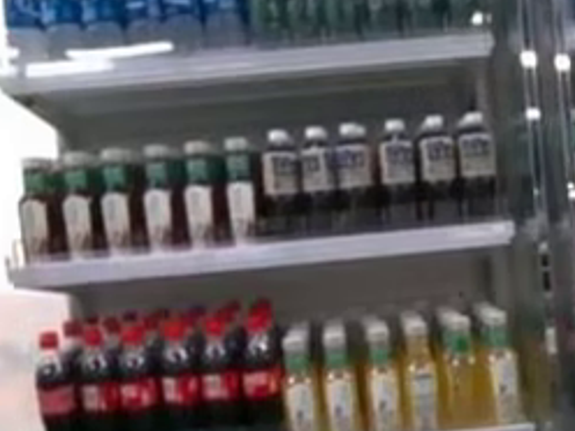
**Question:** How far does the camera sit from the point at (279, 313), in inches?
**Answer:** 63.6 inches

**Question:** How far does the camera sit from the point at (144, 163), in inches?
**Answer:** 55.3 inches

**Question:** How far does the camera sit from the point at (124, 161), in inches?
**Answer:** 55.6 inches

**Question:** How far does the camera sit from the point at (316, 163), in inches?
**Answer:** 53.7 inches

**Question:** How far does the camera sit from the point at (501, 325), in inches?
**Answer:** 51.3 inches

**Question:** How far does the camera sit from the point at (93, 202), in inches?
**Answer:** 55.3 inches

